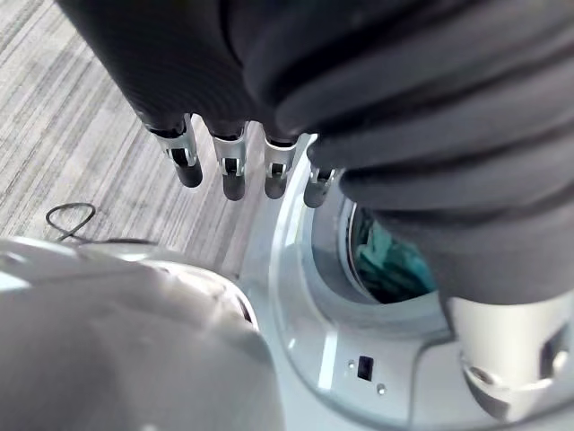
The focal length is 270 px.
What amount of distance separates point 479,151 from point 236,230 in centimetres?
58.8

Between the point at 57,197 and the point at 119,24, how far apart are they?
1.960ft

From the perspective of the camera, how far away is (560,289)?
3.04 inches

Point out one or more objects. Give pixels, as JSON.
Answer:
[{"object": "teal cloth", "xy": [390, 265]}]

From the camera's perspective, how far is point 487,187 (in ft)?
0.185

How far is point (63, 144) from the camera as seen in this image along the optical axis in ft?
1.726

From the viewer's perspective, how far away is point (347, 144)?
0.068 m

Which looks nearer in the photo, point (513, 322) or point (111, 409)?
point (513, 322)

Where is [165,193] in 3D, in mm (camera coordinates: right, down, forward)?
(-271, -63, 575)

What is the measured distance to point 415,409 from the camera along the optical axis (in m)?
0.186

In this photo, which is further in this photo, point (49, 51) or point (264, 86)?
point (49, 51)

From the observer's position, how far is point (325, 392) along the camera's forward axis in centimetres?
24.4

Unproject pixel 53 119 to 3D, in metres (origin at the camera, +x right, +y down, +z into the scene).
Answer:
(-0.467, -0.201, 0.527)

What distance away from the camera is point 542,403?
0.138 m

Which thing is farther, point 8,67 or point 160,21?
point 8,67

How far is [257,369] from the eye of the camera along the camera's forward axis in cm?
20.3

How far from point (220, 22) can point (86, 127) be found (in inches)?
25.35

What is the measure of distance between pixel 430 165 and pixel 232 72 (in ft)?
0.189
